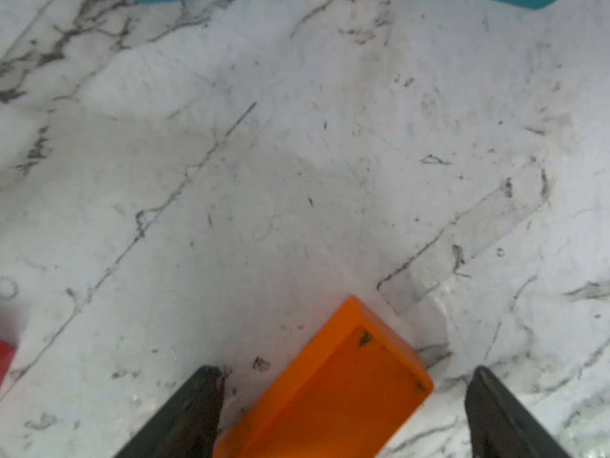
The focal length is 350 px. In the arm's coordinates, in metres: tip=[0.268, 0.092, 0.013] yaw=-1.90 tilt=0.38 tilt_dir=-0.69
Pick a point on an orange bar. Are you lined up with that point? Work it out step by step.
Orange bar: at (331, 409)
Where the gripper would land: (350, 393)
Error right in the image ≈ -0.005 m
Error up in the image ≈ 0.003 m
Image right, in the arm's axes = (cos(yaw), sin(yaw)) = (cos(-1.90), sin(-1.90)) = (-0.323, -0.946)
Image up, in the arm's axes = (-sin(yaw), cos(yaw)) = (0.946, -0.323)
Move = error right × image right + error up × image up = -0.005 × (-0.323, -0.946) + 0.003 × (0.946, -0.323) = (0.004, 0.004) m
New position = tip + move = (0.268, 0.092) + (0.004, 0.004) = (0.272, 0.096) m
Length of the move = √(0.004² + 0.004²) = 0.006 m
Lined up (within 0.02 m)? 0.006 < 0.02, so yes
